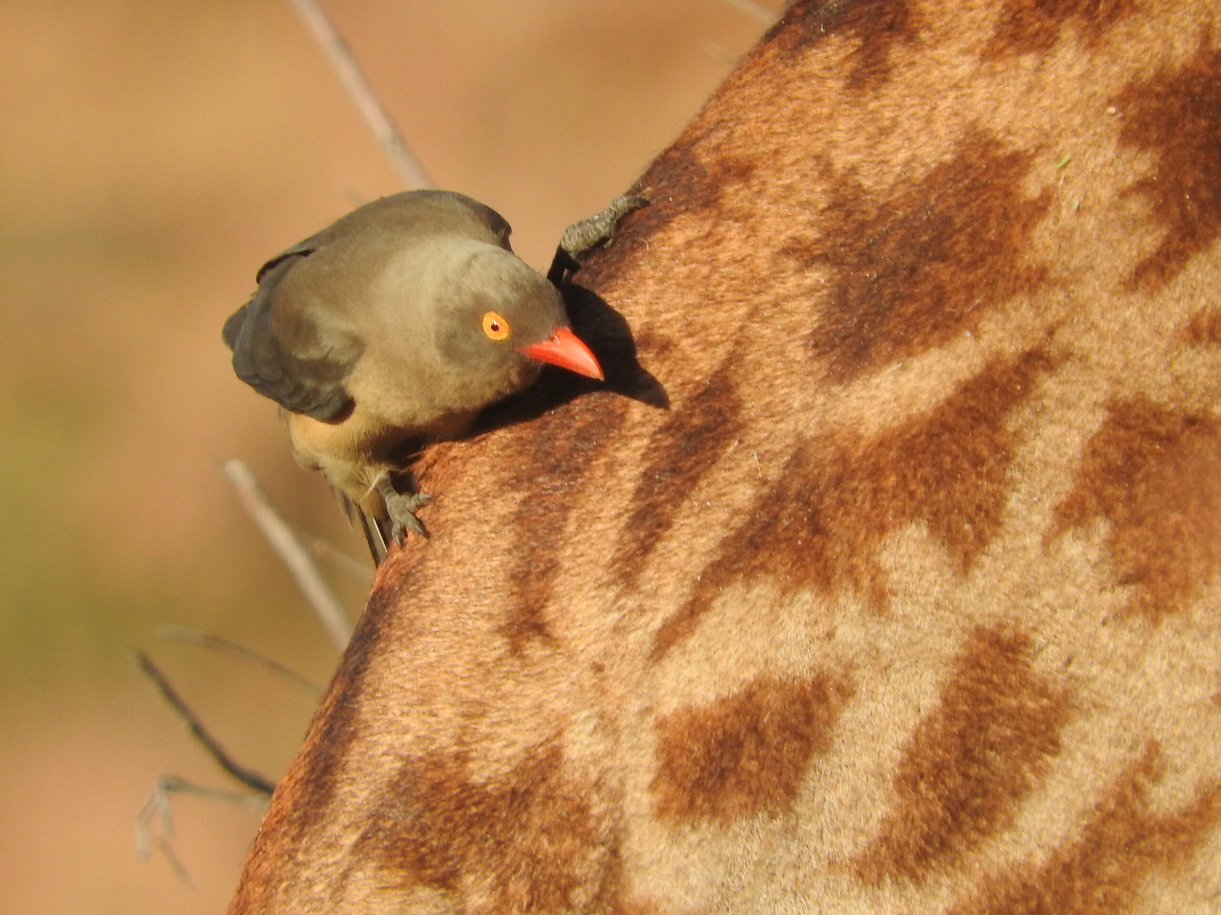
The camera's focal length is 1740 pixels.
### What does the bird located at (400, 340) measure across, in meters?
It measures about 0.057 meters.

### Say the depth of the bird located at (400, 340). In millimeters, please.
It's 400 millimeters away.

